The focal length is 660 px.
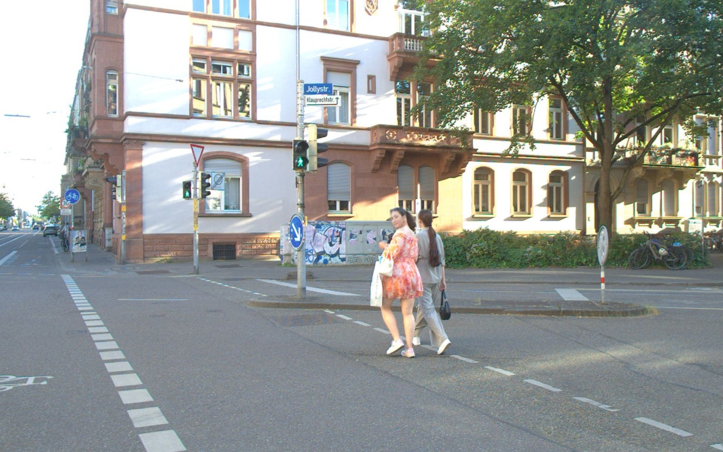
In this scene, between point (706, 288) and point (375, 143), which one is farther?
point (375, 143)

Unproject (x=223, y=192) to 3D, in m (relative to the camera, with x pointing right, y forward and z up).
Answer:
(-5.81, 28.09, 1.34)

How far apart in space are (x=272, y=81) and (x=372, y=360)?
74.0 ft

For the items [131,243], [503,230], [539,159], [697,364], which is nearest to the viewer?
[697,364]

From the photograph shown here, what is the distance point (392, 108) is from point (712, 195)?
22.9 m

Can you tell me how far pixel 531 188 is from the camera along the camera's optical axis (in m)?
34.7

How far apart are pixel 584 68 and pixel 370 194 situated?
501 inches

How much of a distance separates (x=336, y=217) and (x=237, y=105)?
631cm

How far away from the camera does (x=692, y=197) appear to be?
1566 inches

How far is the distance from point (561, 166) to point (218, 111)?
18179 millimetres

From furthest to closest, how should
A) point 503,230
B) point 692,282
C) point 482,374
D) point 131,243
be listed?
point 503,230
point 131,243
point 692,282
point 482,374

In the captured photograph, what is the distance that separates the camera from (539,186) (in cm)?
3488

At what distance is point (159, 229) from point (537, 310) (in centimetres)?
1899

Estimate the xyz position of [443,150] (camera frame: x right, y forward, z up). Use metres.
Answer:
(3.84, 30.86, 3.37)

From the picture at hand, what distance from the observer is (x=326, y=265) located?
24.9m

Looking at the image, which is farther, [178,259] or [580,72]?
[178,259]

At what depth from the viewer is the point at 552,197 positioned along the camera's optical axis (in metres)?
36.0

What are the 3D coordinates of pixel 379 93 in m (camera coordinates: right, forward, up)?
(0.85, 30.68, 5.86)

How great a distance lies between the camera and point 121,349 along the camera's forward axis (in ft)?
26.9

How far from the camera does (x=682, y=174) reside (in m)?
39.4

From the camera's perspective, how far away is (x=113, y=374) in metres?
6.83

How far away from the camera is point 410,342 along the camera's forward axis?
7700 mm

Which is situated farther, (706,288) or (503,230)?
(503,230)
